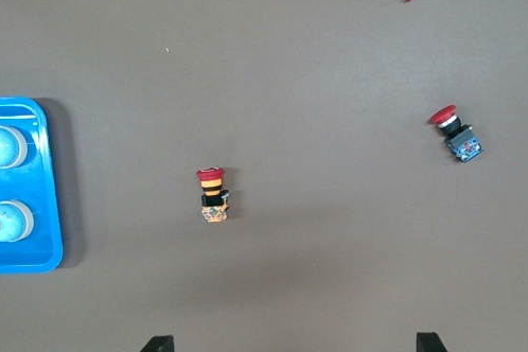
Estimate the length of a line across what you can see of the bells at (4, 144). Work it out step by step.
True size ~ 6.2 cm
Opposite edges: (4, 125), (4, 168)
Size in the image = 168 - 125 = 43 px
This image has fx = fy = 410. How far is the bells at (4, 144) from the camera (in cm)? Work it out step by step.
Distance from the camera = focal length * true size / size in the image = 410 * 6.2 / 43 = 59.1 cm
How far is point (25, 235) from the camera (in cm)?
62.8
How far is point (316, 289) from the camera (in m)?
0.637
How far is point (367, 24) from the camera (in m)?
0.577
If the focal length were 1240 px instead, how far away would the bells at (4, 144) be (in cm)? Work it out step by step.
Distance from the camera = focal length * true size / size in the image = 1240 * 6.2 / 43 = 178.8 cm
